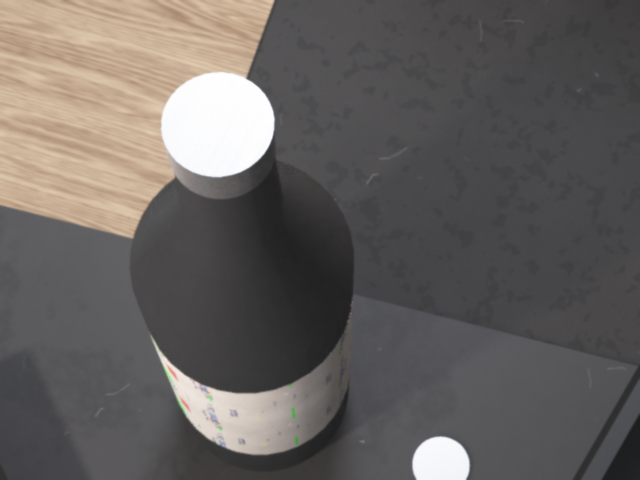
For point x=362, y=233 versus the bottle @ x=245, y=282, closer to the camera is the bottle @ x=245, y=282.
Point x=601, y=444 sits 60.8 cm from the camera.
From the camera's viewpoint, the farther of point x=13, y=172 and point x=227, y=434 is point x=13, y=172.
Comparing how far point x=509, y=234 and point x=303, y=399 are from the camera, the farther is point x=509, y=234.
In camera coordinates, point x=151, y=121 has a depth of 160.3 cm.
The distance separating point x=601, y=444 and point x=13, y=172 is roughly 107.8 cm.
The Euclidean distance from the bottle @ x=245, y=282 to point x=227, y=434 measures 15.5 cm.
